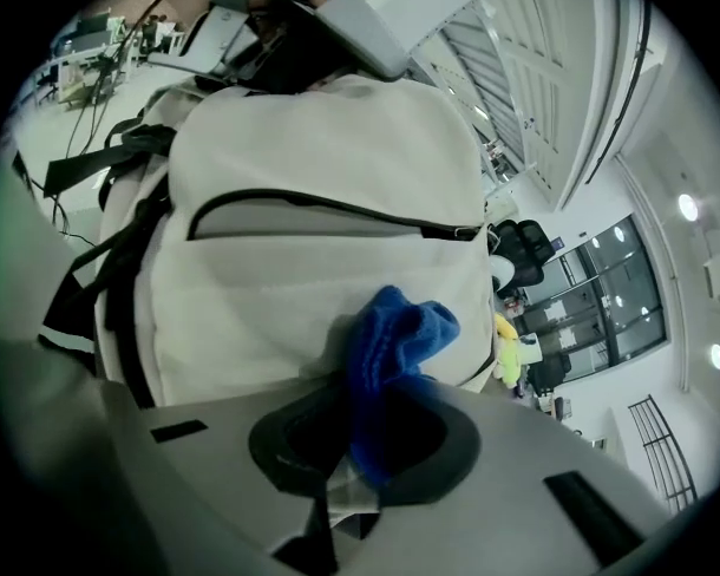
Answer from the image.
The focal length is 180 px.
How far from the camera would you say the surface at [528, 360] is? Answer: ~33 centimeters
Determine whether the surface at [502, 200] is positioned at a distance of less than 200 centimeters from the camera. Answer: no
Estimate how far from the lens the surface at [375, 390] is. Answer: ~9 centimeters
